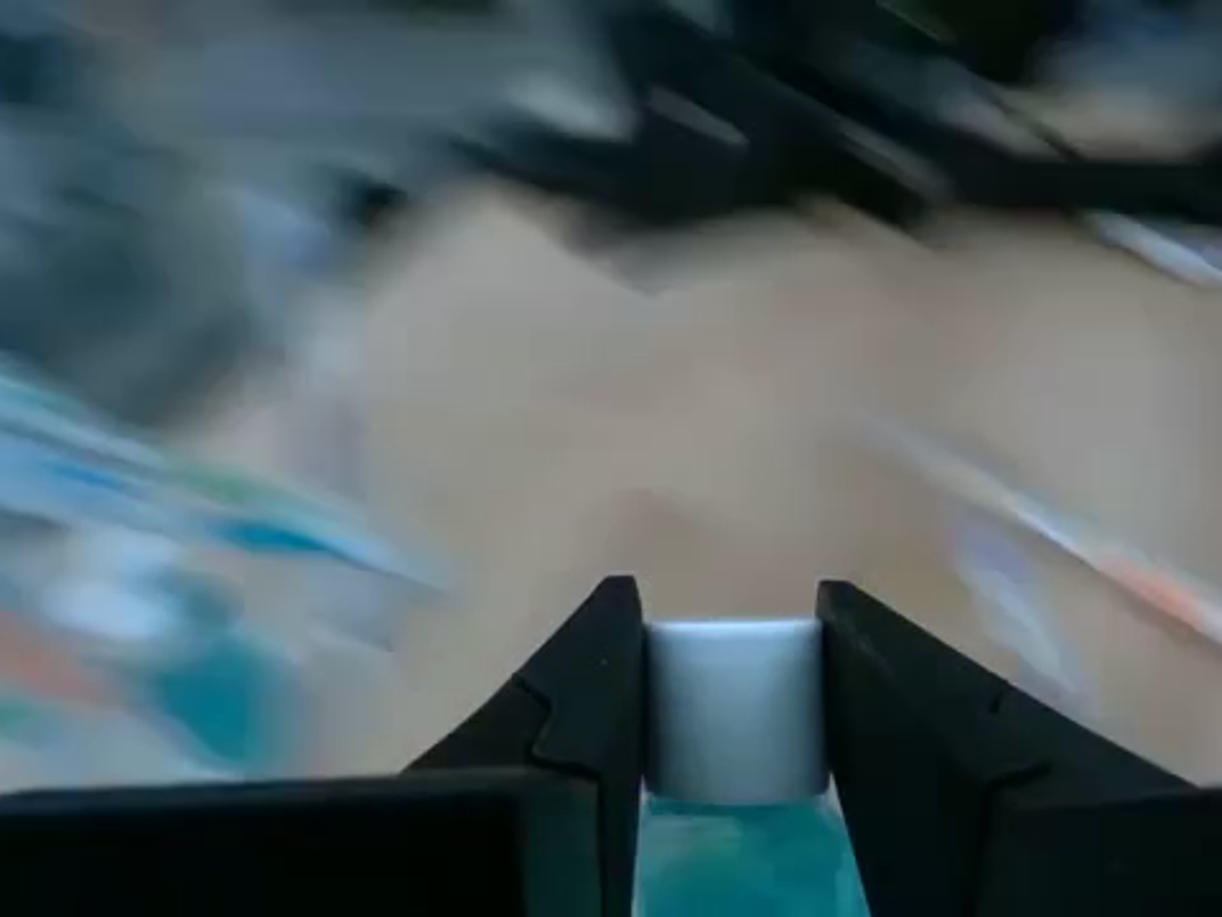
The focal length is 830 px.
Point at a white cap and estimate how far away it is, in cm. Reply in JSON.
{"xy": [734, 671], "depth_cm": 9.3}
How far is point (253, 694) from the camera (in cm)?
35.1
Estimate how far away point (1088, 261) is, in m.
0.48
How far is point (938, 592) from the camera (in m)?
0.34
